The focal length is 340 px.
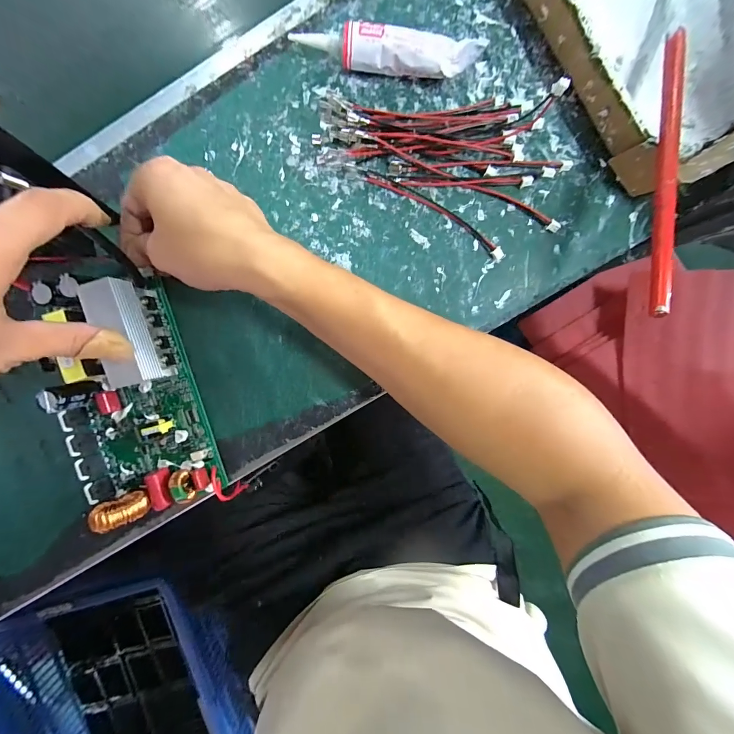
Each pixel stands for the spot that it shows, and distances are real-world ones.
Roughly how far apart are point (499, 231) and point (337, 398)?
0.597 feet

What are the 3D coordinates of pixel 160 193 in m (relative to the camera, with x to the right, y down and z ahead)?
(-0.115, -0.097, 0.190)

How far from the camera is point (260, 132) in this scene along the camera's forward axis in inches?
10.28

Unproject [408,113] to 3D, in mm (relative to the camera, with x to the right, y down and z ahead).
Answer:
(31, -192, 259)

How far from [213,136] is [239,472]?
267 millimetres

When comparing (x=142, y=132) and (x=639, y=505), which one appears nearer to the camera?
(x=639, y=505)

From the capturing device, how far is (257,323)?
0.279 metres

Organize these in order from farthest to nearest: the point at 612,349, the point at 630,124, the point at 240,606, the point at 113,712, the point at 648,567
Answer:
1. the point at 113,712
2. the point at 612,349
3. the point at 240,606
4. the point at 630,124
5. the point at 648,567

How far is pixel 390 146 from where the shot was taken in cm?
25.0

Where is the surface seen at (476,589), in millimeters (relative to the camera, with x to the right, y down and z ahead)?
(119, 240, 370)

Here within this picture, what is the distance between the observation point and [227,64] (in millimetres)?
261

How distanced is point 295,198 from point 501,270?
0.557 ft

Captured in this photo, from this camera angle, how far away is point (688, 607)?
142 millimetres

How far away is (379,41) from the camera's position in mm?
234

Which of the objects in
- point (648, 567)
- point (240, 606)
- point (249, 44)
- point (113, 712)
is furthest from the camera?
point (113, 712)

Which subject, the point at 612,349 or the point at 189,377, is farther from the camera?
the point at 612,349

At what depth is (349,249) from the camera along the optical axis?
267mm

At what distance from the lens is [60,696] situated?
82.8 centimetres

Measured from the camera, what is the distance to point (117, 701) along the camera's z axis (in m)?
0.821

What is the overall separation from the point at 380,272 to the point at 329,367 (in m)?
0.085

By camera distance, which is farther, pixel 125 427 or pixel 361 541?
pixel 361 541

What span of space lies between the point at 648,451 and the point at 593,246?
74.1 centimetres

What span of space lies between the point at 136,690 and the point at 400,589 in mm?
935
